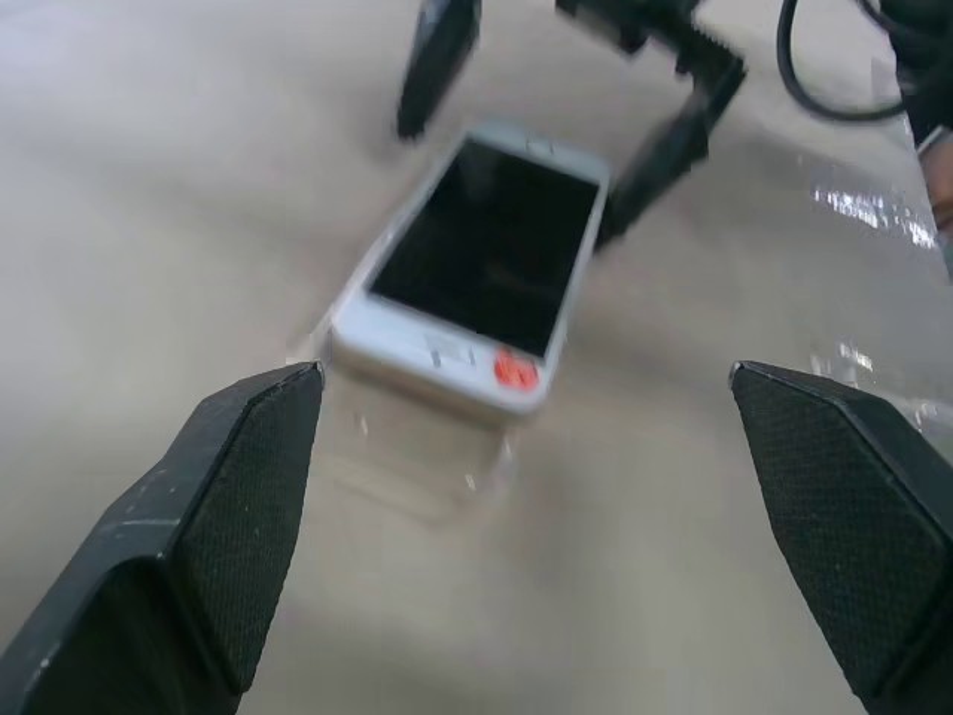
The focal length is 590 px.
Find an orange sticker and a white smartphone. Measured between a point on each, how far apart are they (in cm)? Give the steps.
Orange sticker: pixel (517, 373), depth ~ 15.0 cm
White smartphone: pixel (454, 309), depth ~ 15.9 cm
Gap in the image plane ~ 2.4 cm
Depth gap = 15.9 - 15.0 = 0.9 cm
Straight-line distance = sqrt(gap in the image plane**2 + depth gap**2) = sqrt(2.4**2 + 0.9**2) = 2.6 cm
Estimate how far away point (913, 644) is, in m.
0.06
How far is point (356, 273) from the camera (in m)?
0.17
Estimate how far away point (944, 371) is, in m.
0.20
